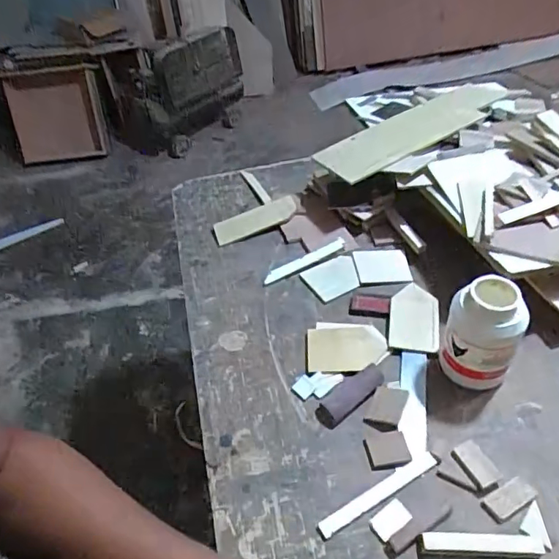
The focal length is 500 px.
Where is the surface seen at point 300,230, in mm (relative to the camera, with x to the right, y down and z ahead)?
(41, -98, 995)

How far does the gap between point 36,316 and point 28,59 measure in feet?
4.03

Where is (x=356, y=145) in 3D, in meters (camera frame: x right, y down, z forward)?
(0.149, -0.259, 0.975)

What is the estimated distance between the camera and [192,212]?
1063 millimetres

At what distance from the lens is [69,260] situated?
2045 mm

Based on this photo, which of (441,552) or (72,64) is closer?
(441,552)

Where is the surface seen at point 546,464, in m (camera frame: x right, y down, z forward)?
(0.339, 0.236, 0.641)

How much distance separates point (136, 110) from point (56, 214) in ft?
2.23

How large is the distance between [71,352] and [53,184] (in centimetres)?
85.6

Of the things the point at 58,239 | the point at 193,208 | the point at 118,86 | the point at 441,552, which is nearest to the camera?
the point at 441,552

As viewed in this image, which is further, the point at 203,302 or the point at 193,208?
the point at 193,208

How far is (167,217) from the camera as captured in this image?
2.21 m

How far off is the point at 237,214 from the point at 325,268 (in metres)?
0.25

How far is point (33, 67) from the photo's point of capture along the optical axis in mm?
2323

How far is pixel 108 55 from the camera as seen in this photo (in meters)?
2.25

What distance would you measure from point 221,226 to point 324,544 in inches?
23.76

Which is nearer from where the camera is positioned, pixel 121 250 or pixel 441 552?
pixel 441 552

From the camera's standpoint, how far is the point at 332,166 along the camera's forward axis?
973 mm

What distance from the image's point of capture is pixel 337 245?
36.84 inches

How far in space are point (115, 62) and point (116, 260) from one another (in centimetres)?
90.5

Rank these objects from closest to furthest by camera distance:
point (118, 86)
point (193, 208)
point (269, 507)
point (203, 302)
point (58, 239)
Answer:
point (269, 507)
point (203, 302)
point (193, 208)
point (58, 239)
point (118, 86)

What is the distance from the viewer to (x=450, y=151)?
36.36 inches

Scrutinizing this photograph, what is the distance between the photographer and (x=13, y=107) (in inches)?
96.15
